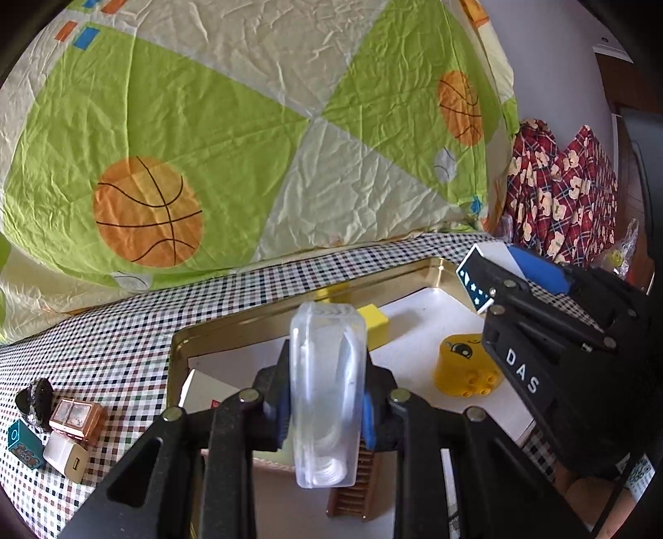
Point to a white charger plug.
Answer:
(64, 456)

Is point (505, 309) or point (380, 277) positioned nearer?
point (505, 309)

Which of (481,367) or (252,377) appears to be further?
(252,377)

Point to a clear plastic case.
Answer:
(327, 394)

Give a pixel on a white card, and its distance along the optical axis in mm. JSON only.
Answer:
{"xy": [207, 394], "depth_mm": 114}

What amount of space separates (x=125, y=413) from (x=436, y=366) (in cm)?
27.5

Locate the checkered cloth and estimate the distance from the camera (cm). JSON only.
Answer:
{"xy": [124, 315], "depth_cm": 28.2}

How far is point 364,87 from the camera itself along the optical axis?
0.286 meters

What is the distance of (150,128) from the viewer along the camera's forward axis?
209mm

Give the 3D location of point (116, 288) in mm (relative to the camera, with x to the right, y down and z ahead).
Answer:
(-326, 8, 301)

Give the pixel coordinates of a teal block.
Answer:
(25, 445)

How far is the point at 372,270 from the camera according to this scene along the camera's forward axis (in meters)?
0.355

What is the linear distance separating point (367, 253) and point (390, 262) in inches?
1.59

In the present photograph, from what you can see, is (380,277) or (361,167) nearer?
(380,277)

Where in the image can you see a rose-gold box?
(76, 418)

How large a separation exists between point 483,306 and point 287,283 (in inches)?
9.84

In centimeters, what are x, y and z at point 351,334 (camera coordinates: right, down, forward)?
(0.9, 1.6, 7.8)

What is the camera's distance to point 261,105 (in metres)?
0.254

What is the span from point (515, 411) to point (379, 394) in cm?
15.4

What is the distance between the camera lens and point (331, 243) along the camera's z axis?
1.280 feet

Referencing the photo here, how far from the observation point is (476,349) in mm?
161

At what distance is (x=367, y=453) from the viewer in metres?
0.120

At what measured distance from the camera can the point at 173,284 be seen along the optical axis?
1.109 feet
